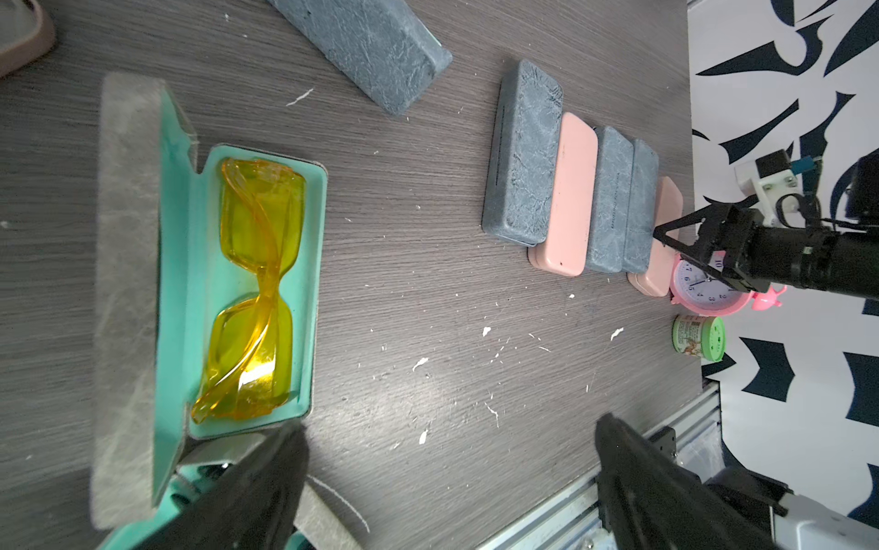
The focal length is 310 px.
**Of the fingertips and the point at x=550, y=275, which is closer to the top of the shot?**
the point at x=550, y=275

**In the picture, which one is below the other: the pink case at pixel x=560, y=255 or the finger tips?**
the finger tips

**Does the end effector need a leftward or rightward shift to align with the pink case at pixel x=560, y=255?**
right

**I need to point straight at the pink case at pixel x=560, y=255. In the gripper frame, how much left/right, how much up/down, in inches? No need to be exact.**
5 in to the right, 2 in down

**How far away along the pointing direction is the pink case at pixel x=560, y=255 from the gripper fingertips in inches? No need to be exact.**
9 in

